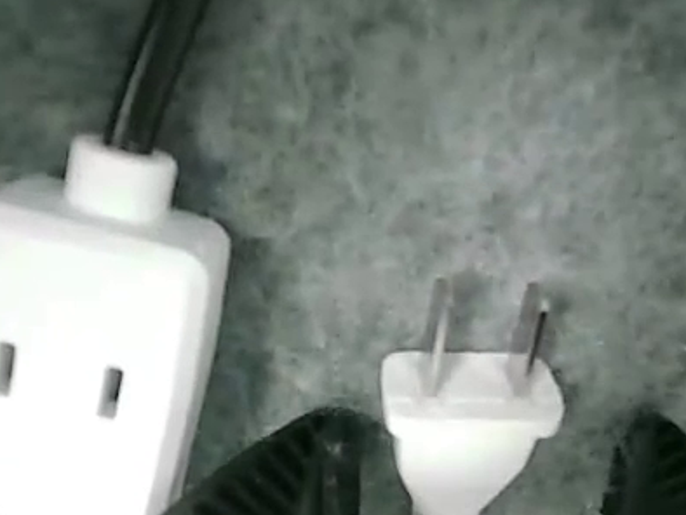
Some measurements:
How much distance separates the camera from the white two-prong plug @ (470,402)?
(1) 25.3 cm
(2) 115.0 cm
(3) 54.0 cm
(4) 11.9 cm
(4)
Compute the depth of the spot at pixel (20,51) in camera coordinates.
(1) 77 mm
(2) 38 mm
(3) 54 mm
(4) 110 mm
(4)
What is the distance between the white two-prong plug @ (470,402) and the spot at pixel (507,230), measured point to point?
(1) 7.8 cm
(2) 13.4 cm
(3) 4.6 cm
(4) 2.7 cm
(4)
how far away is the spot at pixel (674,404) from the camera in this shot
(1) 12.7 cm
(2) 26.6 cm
(1)
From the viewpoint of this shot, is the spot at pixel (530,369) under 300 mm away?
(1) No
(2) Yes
(2)
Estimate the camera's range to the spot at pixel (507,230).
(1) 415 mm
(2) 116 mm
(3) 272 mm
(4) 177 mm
(2)
